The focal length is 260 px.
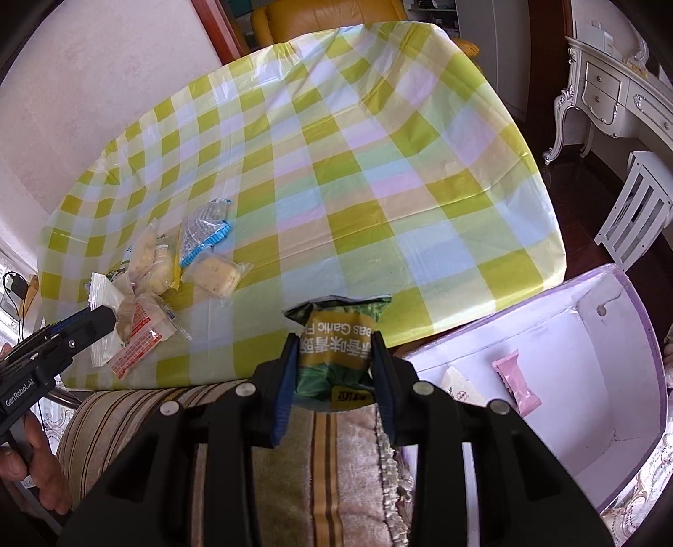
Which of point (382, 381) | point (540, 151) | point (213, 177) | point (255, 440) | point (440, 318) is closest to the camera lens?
point (255, 440)

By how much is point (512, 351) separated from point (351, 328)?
280 mm

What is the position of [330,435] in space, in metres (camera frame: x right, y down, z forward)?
(-0.003, 0.100, 0.142)

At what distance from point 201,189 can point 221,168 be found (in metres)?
0.06

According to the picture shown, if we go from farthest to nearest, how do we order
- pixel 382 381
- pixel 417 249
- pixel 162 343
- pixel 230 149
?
pixel 230 149 > pixel 162 343 > pixel 417 249 > pixel 382 381

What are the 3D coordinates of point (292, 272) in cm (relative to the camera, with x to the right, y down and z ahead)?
(-4.0, -0.4, 24.2)

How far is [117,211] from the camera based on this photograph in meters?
0.45

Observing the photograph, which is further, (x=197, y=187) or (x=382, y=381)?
(x=197, y=187)

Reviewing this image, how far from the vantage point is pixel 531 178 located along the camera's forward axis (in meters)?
0.18

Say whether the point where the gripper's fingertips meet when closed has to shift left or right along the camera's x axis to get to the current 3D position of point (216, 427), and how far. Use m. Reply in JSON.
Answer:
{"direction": "left", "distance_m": 0.034}

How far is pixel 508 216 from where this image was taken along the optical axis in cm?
21.0

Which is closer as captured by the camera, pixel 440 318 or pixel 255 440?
pixel 255 440

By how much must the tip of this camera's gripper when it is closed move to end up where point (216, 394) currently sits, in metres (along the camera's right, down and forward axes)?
(-0.098, 0.058, 0.050)

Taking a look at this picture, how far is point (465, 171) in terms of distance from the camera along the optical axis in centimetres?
24.3

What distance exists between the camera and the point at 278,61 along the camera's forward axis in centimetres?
42.7

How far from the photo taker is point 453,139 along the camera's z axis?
0.25m

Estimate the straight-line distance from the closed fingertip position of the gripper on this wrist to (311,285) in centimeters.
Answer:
10.6

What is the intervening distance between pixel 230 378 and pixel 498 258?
257mm

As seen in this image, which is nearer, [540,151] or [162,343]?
[162,343]

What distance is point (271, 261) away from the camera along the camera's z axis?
256 mm

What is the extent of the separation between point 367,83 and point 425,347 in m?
0.41

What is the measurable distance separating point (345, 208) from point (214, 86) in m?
0.51

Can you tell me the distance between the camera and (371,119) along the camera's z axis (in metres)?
0.33

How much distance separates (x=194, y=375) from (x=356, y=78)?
50.6 cm

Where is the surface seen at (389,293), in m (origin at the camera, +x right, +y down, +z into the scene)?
(0.043, 0.013, 0.206)

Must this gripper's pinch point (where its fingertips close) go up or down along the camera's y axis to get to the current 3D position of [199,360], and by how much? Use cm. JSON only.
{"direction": "down", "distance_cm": 4.5}

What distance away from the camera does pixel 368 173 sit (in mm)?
288
